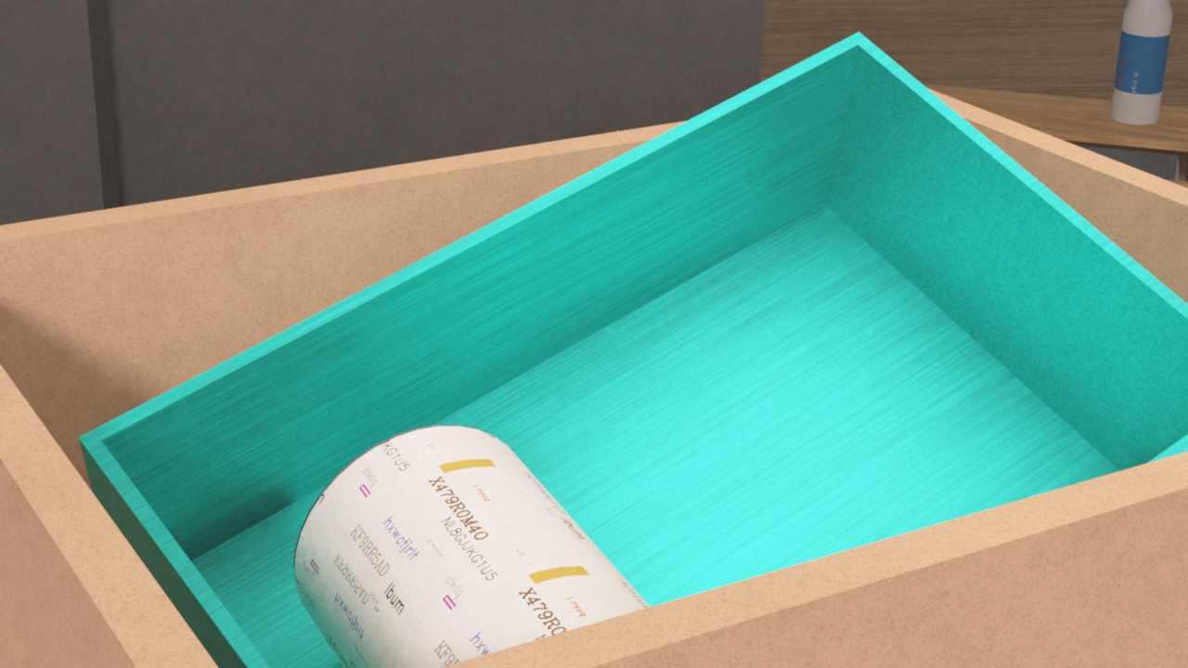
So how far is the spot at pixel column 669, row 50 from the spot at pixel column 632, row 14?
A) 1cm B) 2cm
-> B
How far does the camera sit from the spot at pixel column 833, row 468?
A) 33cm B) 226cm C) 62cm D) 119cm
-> C
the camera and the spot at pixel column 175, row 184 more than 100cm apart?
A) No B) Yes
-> A
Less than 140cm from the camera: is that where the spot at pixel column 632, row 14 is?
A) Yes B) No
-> A
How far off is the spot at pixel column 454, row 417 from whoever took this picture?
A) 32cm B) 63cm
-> B
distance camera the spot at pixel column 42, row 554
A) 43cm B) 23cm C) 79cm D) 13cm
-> A
